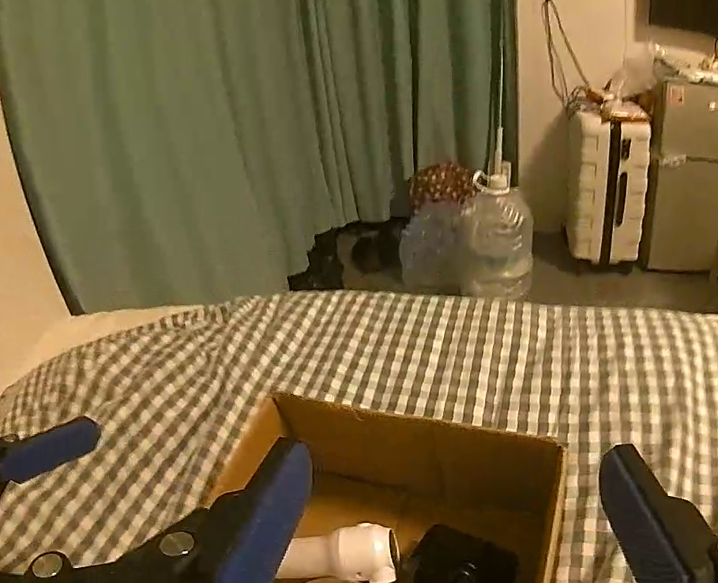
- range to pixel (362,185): 2.372 meters
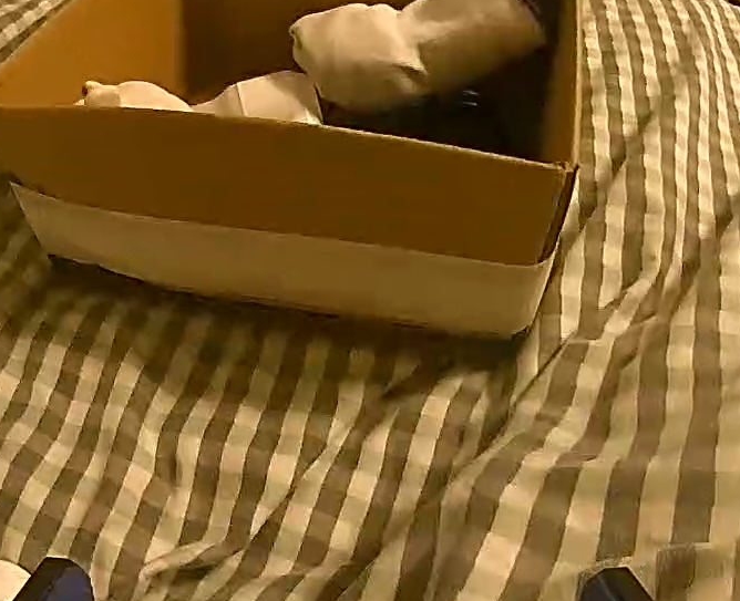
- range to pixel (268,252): 0.247 meters
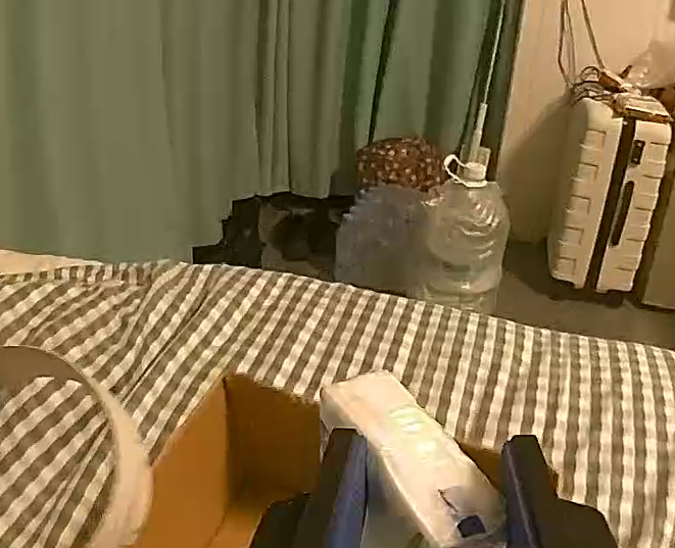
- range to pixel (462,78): 2.197 meters
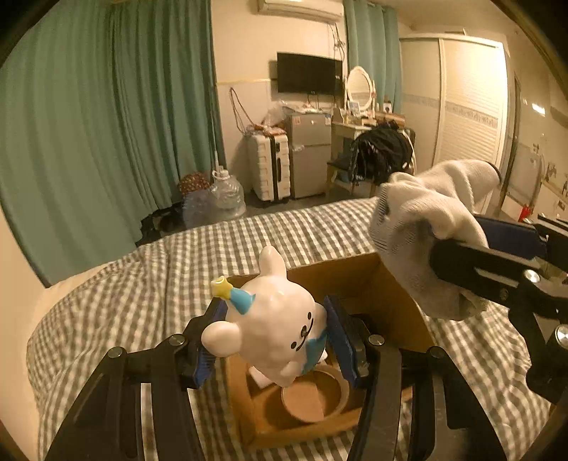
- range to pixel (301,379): 0.250 meters
